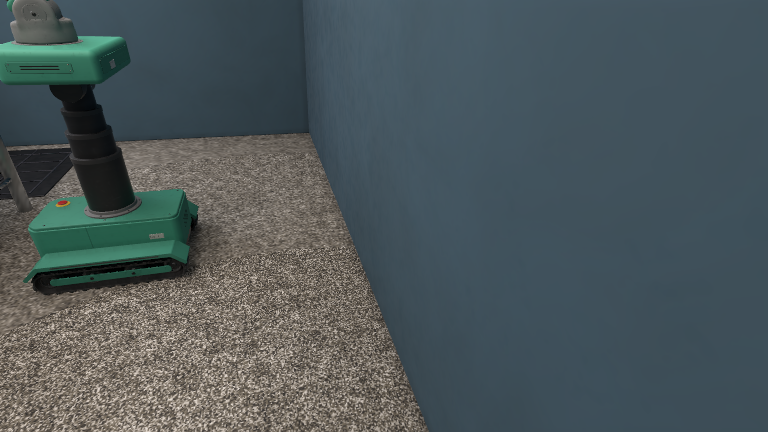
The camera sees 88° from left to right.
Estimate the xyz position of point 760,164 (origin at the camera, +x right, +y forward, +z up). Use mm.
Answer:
(277, 293, 38)

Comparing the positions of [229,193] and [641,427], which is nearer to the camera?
[641,427]

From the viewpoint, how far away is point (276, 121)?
123.19 inches

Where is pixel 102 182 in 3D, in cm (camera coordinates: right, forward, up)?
(-104.5, 148.0, 12.4)

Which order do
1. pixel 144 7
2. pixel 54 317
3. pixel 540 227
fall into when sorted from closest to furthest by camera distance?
pixel 540 227
pixel 54 317
pixel 144 7

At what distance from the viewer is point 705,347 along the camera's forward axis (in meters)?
0.345

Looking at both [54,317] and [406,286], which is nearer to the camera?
[406,286]

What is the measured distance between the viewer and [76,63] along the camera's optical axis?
3.910ft

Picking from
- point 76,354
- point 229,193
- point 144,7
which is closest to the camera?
point 76,354

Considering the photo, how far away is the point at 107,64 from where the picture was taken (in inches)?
50.51

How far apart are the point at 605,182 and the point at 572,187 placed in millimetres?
49

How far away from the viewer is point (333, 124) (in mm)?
2067

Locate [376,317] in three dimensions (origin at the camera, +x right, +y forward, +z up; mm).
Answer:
(-28, 1468, -374)

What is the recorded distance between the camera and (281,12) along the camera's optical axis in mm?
2775

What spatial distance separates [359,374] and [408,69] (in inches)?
35.72

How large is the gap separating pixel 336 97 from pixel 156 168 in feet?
4.531

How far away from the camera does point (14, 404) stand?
1.111 metres

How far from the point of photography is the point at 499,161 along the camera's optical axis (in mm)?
622

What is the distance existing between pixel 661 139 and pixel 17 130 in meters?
3.603

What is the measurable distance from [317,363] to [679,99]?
119.1 centimetres

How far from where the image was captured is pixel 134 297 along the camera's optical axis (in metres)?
1.501

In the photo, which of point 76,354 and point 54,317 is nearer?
point 76,354

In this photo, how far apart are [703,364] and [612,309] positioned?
0.098 meters
